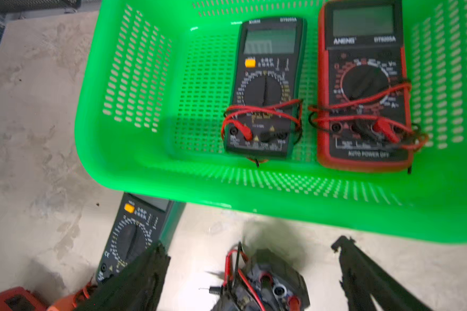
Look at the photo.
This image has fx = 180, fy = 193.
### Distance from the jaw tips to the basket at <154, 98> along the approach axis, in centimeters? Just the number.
19.6

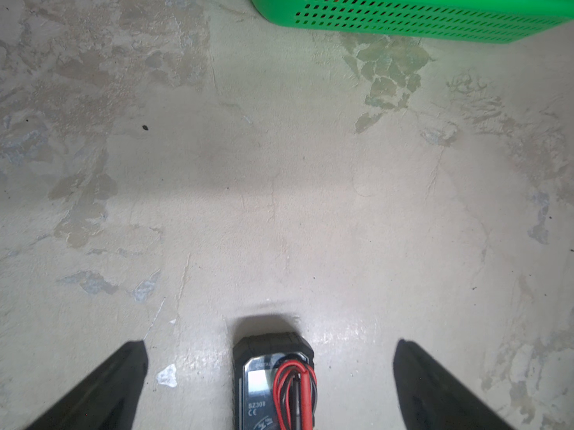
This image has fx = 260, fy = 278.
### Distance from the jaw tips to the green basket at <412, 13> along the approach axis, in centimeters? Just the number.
19.2

